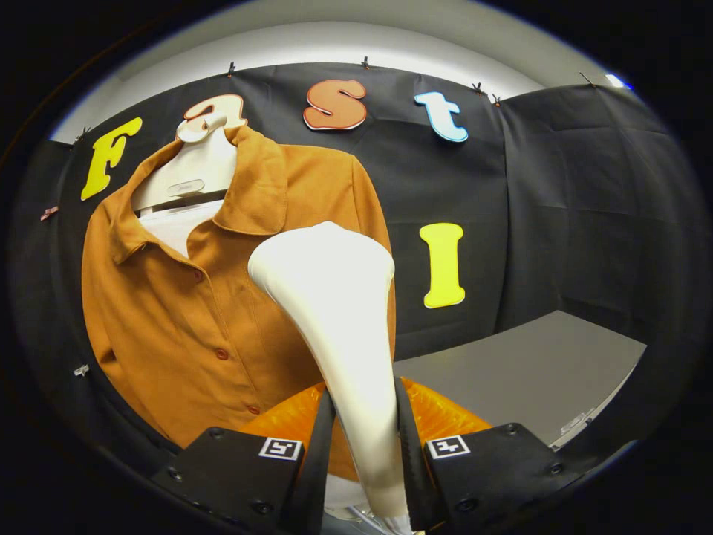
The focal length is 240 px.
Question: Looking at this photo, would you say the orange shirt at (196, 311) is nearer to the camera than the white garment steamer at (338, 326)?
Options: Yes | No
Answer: No

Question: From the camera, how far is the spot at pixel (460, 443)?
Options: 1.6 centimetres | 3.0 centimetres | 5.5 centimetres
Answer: 5.5 centimetres

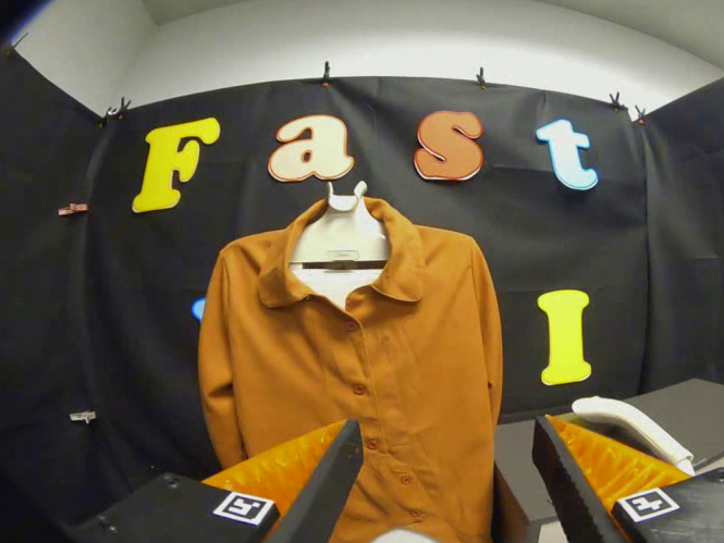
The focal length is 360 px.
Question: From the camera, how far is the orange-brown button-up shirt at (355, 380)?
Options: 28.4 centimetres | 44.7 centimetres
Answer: 44.7 centimetres

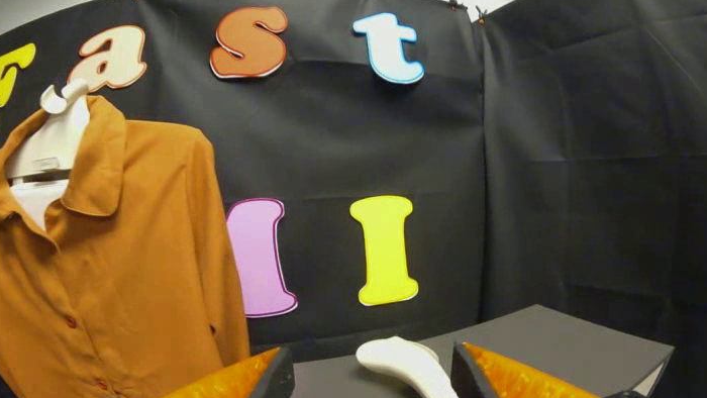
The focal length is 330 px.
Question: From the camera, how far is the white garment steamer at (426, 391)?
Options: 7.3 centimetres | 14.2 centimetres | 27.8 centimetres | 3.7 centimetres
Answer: 27.8 centimetres

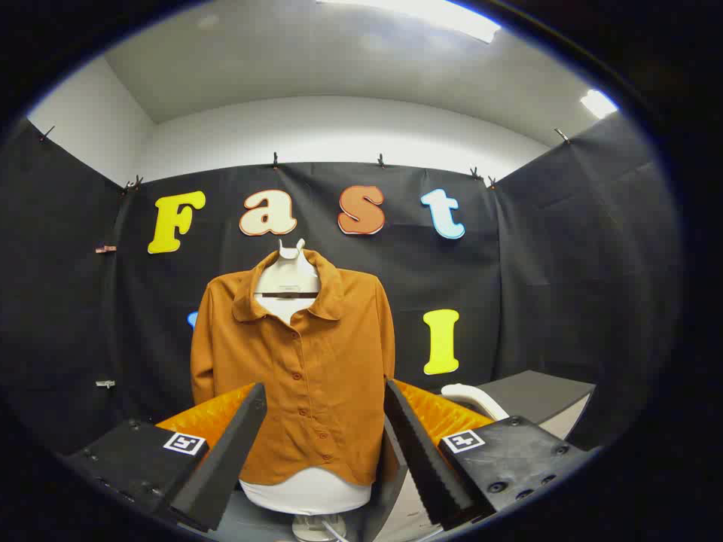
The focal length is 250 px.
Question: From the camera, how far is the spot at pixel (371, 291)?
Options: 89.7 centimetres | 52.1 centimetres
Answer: 52.1 centimetres

